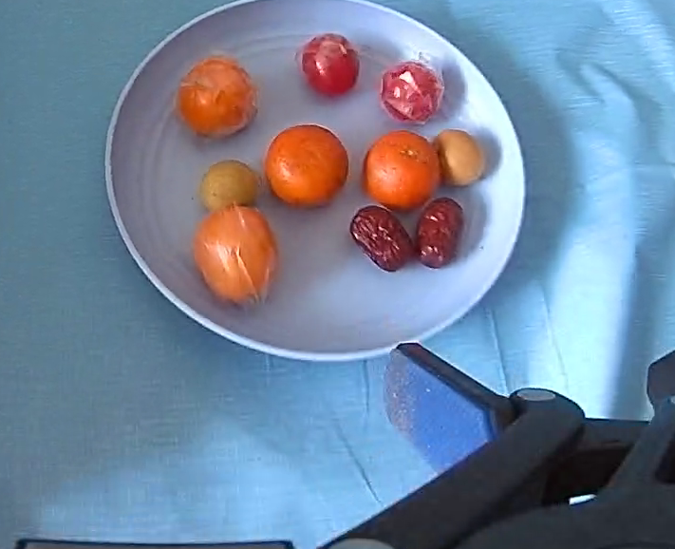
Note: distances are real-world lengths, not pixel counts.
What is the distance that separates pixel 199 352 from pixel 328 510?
0.087 metres

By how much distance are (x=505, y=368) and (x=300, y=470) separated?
103mm

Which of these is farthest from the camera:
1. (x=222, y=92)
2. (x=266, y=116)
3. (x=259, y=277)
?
(x=266, y=116)

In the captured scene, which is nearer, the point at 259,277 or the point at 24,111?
the point at 259,277

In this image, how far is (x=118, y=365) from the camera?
0.943ft

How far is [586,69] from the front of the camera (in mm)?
389

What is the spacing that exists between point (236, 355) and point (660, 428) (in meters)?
0.226

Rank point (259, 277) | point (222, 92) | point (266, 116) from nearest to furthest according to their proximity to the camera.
point (259, 277) → point (222, 92) → point (266, 116)

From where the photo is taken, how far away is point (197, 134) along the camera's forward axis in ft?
1.081

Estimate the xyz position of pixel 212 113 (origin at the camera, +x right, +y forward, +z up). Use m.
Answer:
(-0.057, 0.317, 0.074)

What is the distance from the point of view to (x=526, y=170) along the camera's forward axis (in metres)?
0.358

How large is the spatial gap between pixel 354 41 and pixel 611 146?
153 mm

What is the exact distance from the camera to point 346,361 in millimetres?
309

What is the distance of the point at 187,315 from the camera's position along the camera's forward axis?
30.1cm

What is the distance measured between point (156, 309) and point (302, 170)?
8.8 centimetres

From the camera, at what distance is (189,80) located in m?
0.316

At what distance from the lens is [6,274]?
11.32 inches

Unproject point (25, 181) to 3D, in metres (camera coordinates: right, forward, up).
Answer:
(-0.145, 0.306, 0.042)

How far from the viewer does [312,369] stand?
0.305 m

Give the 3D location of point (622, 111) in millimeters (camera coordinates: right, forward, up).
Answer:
(168, 378, 86)

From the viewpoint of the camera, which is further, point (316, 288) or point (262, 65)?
point (262, 65)

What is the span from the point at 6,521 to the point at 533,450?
24.1cm
